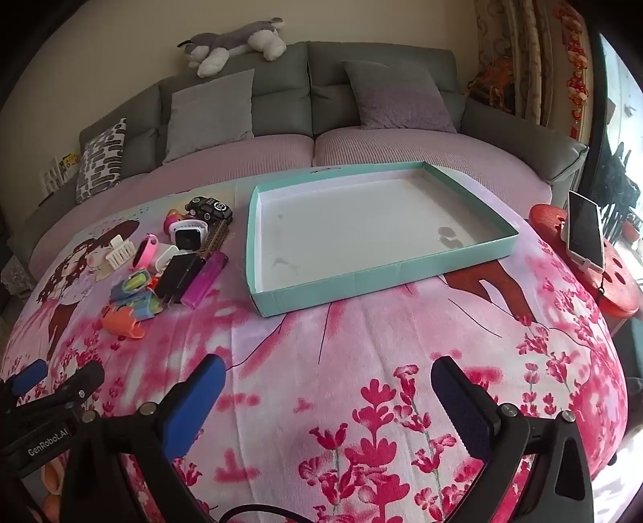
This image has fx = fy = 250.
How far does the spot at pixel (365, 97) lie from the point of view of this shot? 74.0 centimetres from the camera.
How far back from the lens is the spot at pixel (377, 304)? 21.1 centimetres, roughly.
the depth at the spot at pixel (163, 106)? The depth is 84.0 centimetres.
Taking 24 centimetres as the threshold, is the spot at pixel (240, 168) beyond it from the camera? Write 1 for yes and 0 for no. 1
